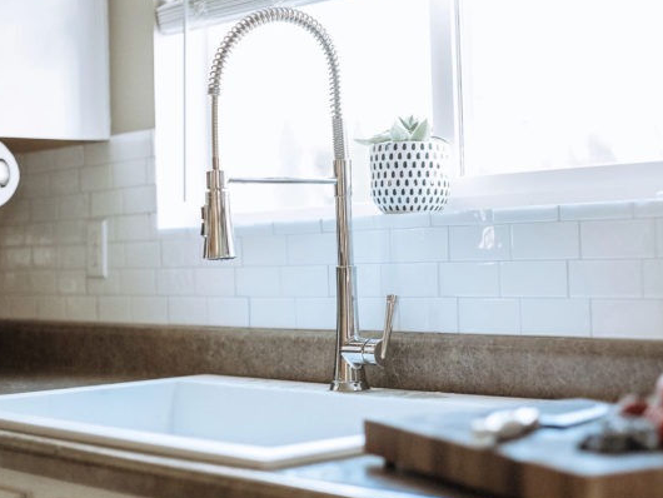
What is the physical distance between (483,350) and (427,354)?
119mm

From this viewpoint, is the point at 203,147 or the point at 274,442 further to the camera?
the point at 203,147

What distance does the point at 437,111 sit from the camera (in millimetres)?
2018

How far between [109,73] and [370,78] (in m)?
0.76

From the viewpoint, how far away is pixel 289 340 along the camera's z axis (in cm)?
209

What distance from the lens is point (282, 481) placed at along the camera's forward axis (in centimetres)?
117

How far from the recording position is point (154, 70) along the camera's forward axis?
249 cm

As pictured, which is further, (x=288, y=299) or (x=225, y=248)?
(x=288, y=299)

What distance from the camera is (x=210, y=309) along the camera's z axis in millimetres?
2347

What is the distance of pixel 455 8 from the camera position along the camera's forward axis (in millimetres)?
2007

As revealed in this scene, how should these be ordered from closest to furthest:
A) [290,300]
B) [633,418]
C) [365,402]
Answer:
[633,418] < [365,402] < [290,300]

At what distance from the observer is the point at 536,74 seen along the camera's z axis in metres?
1.92

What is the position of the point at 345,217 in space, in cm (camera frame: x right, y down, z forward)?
(3, -6, 190)

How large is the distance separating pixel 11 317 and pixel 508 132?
1.57 m

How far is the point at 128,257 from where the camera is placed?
2.56 metres

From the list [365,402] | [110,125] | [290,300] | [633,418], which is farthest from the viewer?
[110,125]

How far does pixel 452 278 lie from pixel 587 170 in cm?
29

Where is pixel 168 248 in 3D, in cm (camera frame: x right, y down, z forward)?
(-37, 0, 246)

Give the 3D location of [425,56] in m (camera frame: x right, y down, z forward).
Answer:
(0.18, -0.37, 2.08)

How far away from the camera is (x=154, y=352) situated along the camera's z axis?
94.9 inches

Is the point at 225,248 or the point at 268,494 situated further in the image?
the point at 225,248

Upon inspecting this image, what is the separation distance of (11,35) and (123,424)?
3.07 feet

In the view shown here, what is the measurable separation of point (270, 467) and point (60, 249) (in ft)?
5.46
